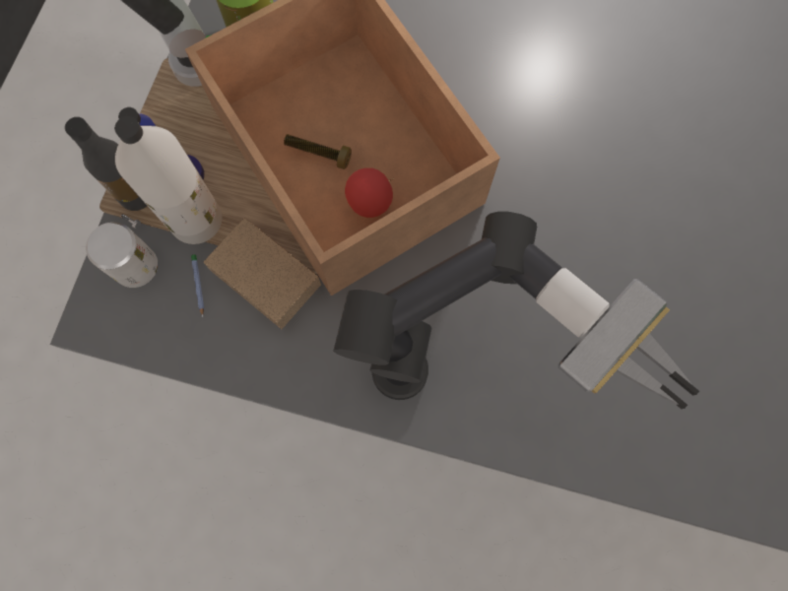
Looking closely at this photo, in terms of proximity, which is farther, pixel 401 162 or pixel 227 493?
pixel 227 493

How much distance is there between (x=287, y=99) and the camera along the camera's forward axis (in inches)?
47.99

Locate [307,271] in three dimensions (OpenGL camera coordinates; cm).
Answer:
(-13.4, 3.8, -109.1)

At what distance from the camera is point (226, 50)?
1090 millimetres

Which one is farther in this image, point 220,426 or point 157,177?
point 220,426

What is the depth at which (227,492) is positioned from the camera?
6.252 feet

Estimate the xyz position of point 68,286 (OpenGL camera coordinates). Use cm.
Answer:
(-95.5, 2.7, -205.7)

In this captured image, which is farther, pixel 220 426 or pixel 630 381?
pixel 220 426

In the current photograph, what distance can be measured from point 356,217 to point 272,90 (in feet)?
0.919

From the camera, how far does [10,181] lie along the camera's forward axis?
214.3cm

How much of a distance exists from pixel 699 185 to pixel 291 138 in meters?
0.692

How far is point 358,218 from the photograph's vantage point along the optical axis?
1.162 m

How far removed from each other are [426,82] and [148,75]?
1.480 metres

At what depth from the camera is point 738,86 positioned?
1.233 m

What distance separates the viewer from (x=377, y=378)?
41.87 inches

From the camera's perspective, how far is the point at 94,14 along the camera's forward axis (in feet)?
7.536

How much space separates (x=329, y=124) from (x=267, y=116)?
0.109 m

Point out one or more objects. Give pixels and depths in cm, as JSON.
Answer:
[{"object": "box", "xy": [263, 273], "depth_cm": 109.0}, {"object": "bottle", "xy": [102, 163], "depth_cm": 101.7}]
